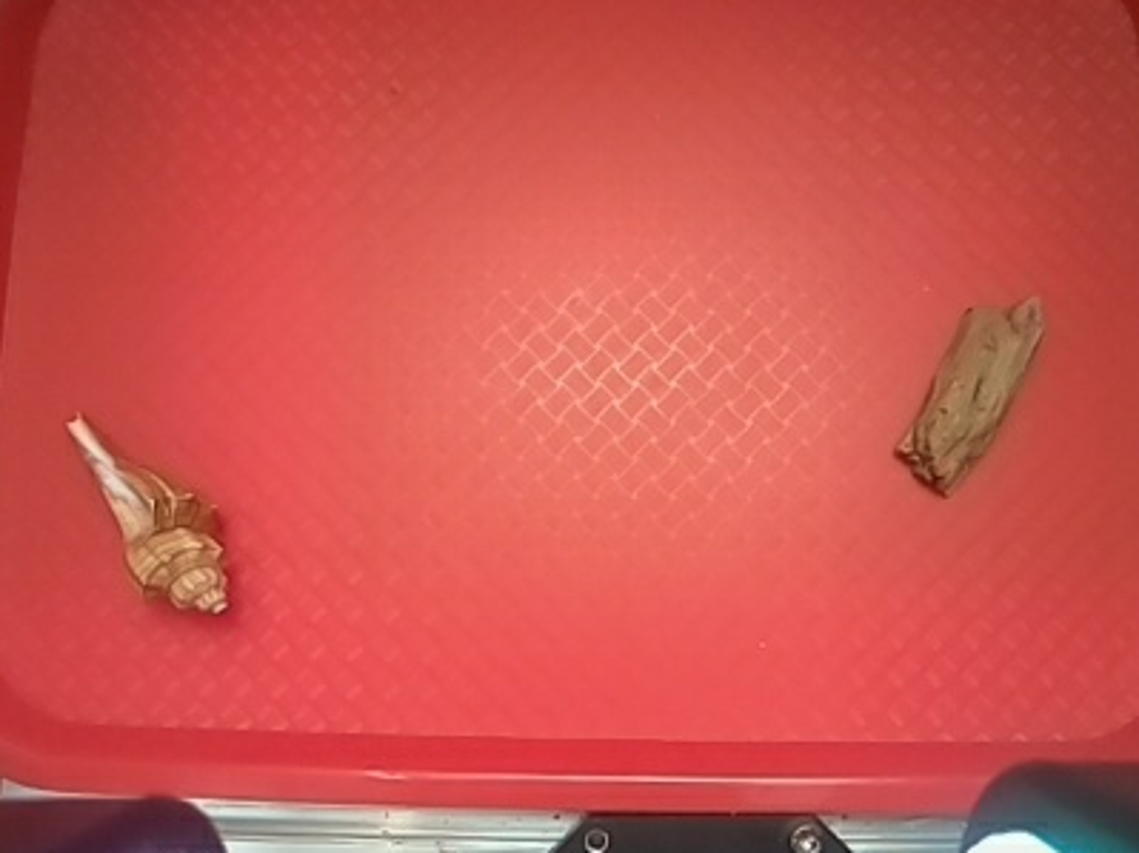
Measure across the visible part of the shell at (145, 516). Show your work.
Physical size ≈ 2.5 cm
Edge pixels: (118, 528), (195, 495)
Size in pixels = √((195 − 118)² + (528 − 495)²) = 84 px
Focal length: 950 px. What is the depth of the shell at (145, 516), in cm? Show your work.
Depth = focal length × physical size / size in pixels = 950 × 2.5 / 84 = 28.3 cm
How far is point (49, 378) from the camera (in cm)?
30.1
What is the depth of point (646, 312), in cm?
29.6
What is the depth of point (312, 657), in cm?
29.0
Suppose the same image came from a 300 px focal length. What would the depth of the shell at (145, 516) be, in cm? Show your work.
Depth = focal length × physical size / size in pixels = 300 × 2.5 / 84 = 8.9 cm
